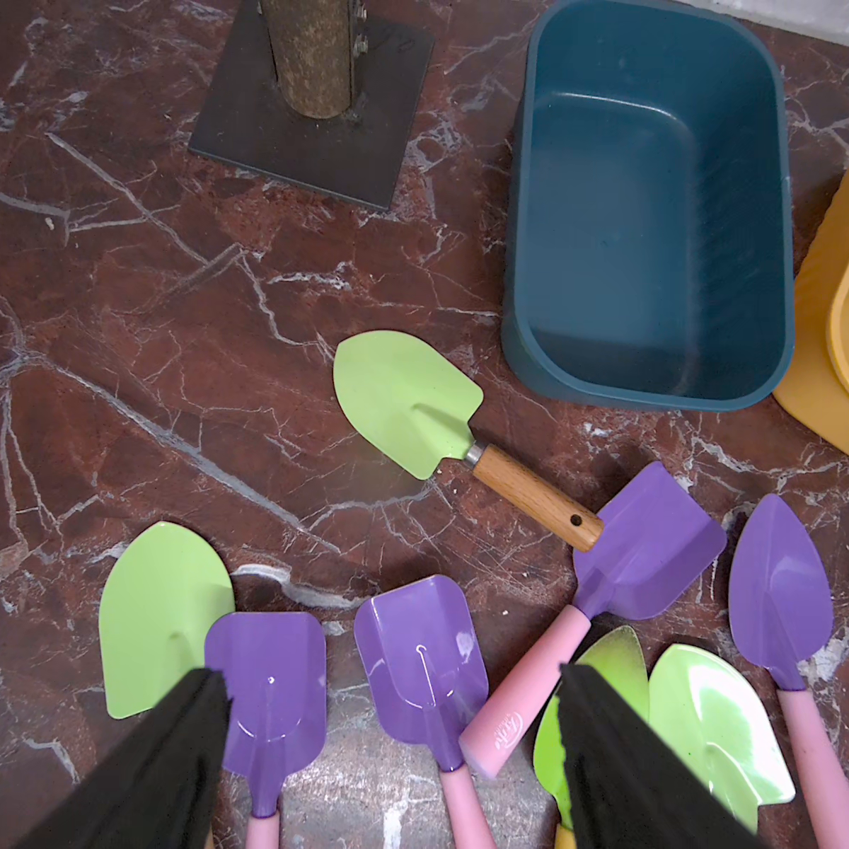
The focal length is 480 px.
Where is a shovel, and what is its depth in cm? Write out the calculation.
Location: (413, 626)
Endpoints: (387, 733), (478, 708)
Size in the image = √((478 − 387)² + (733 − 708)²) = 94 px
Real size ≈ 5.4 cm
Depth = focal length × real size ÷ size in the image = 480 × 5.4 ÷ 94 = 27.6 cm
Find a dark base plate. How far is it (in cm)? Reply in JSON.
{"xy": [342, 154], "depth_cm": 33.7}
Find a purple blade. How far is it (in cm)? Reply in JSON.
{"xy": [267, 649], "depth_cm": 26.9}
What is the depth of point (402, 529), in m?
0.303
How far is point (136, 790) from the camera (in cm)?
6.6
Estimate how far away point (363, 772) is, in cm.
28.0
